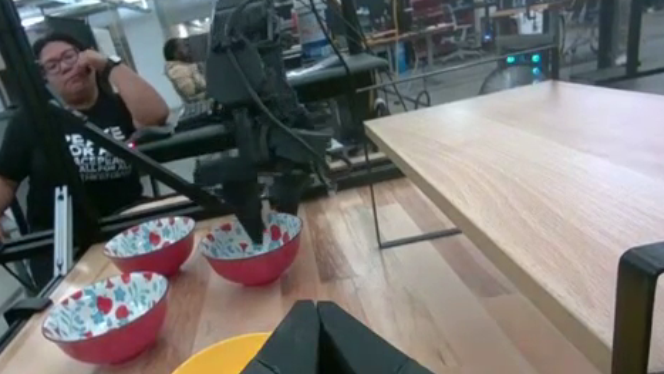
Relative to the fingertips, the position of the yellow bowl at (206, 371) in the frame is lower.
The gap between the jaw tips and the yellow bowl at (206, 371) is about 249 millimetres.
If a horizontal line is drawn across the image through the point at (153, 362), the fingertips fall above it.
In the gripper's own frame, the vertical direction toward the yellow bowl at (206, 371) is down.
